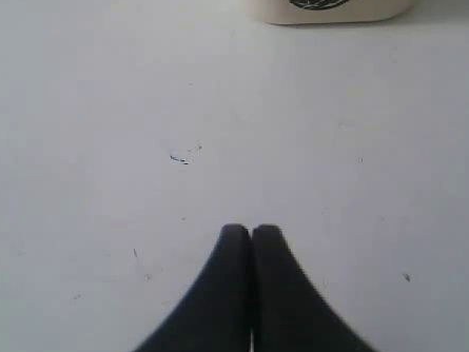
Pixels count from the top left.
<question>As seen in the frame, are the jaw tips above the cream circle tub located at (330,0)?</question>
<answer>no</answer>
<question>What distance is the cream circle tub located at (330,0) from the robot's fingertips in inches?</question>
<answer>11.6 in</answer>
